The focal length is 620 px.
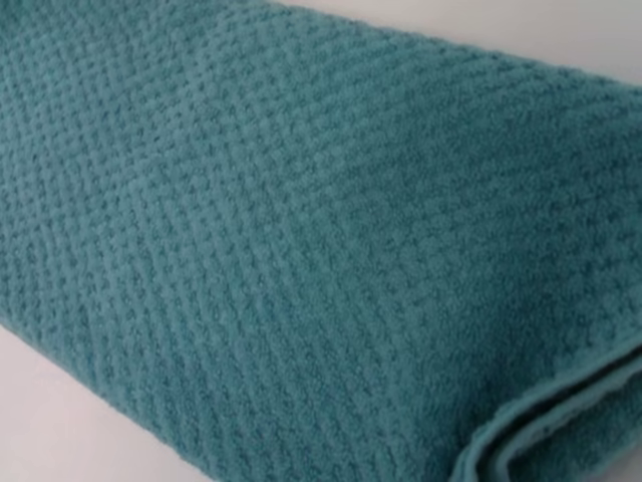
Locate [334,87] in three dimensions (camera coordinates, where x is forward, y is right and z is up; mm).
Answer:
(210, 10, 50)

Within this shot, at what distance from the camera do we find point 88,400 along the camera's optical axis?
0.764 ft

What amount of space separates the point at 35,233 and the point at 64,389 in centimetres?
5.9

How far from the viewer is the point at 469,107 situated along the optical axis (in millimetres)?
195

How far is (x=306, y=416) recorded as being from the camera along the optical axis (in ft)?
0.63

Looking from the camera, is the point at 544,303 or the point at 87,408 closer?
the point at 544,303

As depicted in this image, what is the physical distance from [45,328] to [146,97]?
9.2 centimetres

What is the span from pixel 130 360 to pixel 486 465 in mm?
119

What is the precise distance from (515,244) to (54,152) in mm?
168

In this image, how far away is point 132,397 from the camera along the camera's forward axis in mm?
214

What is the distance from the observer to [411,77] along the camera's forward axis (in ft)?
0.66

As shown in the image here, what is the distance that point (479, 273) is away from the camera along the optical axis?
0.18m

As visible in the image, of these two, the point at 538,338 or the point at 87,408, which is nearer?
the point at 538,338

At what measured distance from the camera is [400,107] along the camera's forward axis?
0.20 m

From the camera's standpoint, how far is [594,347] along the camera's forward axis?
179 millimetres

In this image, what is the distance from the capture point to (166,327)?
213 mm

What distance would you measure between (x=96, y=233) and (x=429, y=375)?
0.13m

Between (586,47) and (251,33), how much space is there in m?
0.11

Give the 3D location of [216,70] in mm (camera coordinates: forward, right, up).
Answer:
(225, -32, 59)

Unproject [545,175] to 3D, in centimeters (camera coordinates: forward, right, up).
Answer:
(18.7, 7.2, 1.8)
